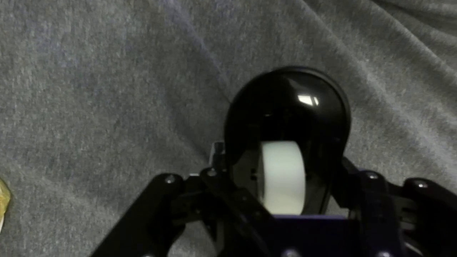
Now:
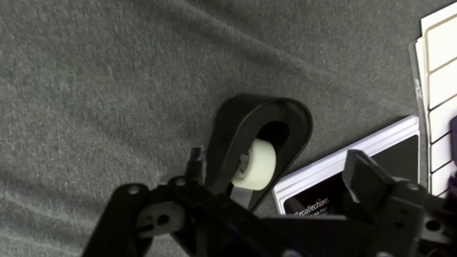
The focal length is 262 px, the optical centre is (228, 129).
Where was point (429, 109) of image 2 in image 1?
out of view
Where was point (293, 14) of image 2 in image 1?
out of view
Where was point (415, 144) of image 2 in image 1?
out of view
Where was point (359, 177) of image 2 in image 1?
on the gripper
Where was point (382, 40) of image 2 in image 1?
out of view
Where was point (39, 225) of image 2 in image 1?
out of view
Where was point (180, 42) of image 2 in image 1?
out of view
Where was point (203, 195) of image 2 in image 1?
on the gripper
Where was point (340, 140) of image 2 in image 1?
out of view
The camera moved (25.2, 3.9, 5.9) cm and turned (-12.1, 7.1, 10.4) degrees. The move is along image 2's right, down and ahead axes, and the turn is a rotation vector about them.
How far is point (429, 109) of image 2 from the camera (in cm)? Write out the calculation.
Match in image 1: out of view, so can't triangulate
Depth by eye: about 34.7 cm
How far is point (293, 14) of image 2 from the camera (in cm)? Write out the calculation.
Match in image 1: out of view, so can't triangulate
Depth by eye: about 24.4 cm
